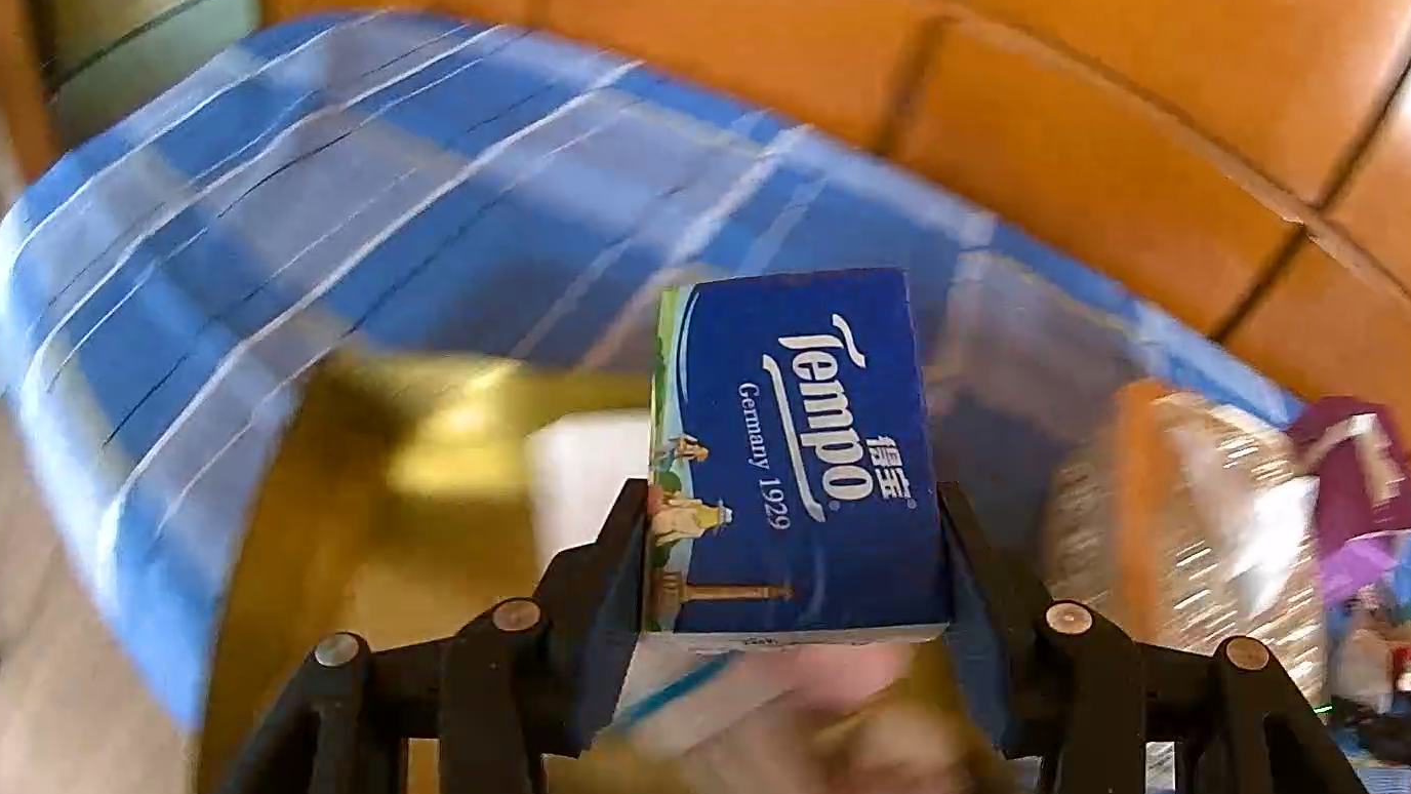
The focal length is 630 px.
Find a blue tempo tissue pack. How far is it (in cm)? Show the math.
Position in the image: (792, 488)
Endpoints: (651, 465), (930, 452)
Size in the image = sqrt((930 - 651)^2 + (465 - 452)^2) = 279 px
Actual size: about 4.8 cm
Depth = focal length * actual size / size in the image = 630 * 4.8 / 279 = 10.8 cm
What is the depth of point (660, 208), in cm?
41.0
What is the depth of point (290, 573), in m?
0.176
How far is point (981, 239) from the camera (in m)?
0.486
